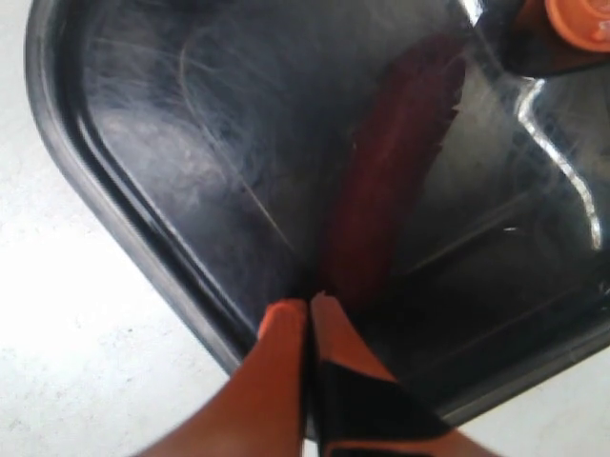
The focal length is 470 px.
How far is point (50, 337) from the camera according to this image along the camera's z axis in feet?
0.610

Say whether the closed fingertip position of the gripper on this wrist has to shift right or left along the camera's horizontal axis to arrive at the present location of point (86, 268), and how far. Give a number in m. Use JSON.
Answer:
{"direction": "left", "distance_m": 0.083}

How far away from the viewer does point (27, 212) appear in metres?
0.171

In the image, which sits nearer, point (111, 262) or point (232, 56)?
point (232, 56)

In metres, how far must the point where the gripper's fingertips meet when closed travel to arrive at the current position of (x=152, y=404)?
0.109

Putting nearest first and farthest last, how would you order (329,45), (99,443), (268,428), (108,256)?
(268,428)
(329,45)
(108,256)
(99,443)

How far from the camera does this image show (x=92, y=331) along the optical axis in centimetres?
18.5

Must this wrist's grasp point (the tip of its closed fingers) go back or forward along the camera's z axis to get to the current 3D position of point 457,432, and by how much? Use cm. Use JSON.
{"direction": "back", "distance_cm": 5.6}

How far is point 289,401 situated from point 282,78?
0.358 ft

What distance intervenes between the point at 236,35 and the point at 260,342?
0.336ft

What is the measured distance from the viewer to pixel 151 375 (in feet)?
0.623

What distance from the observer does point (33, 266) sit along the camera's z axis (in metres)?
0.177

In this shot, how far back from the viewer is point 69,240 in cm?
17.4

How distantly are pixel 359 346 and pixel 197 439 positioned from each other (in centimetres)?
3.9

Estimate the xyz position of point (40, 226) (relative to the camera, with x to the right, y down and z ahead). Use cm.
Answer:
(-9.6, 0.7, 17.3)

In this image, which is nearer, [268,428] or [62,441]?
[268,428]

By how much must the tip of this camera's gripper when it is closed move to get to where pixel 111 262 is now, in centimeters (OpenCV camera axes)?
(-7.3, -1.1, 5.7)

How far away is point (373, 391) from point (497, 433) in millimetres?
150

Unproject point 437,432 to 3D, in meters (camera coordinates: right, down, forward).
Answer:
(0.018, 0.030, 0.063)

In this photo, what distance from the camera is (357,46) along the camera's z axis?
152mm

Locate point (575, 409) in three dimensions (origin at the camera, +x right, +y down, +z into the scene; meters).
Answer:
(0.108, 0.081, 0.189)

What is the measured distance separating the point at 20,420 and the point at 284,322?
164 millimetres

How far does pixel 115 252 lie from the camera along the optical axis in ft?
0.574

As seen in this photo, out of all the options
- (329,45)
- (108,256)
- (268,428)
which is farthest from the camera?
(108,256)

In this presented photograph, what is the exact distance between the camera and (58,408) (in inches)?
7.70

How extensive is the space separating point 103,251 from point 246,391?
0.393ft

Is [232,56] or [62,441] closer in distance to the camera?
[232,56]
